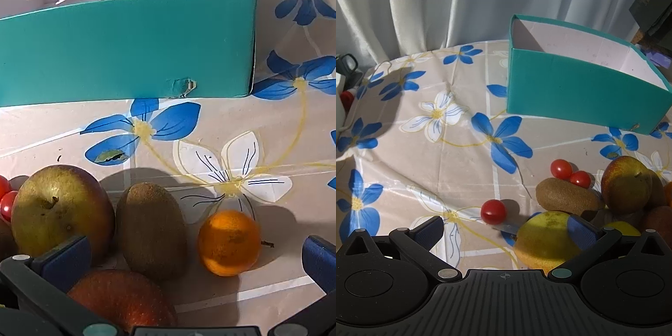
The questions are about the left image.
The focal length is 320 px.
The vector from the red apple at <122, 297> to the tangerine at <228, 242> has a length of 0.070m.
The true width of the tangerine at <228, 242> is 0.040m.
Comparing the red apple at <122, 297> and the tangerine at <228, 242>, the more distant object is the tangerine.
